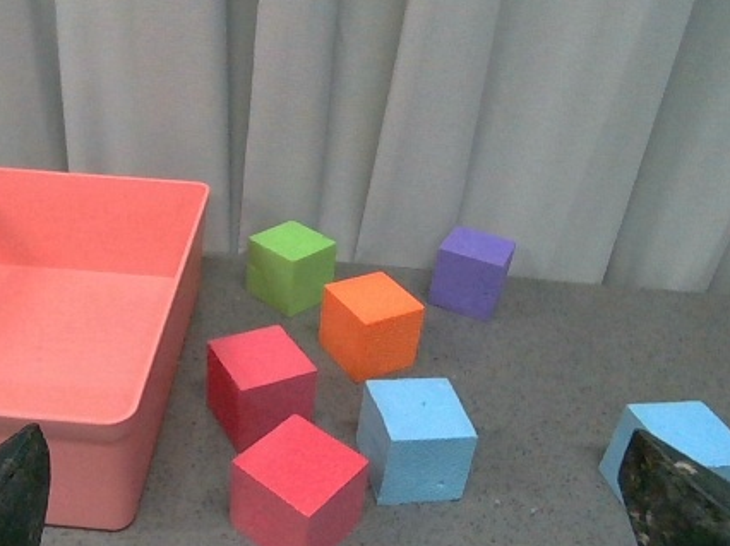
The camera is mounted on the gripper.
- Along the tool's pointing axis, how far past the tip is the red cube @ (x=299, y=480) in m?
= 0.219
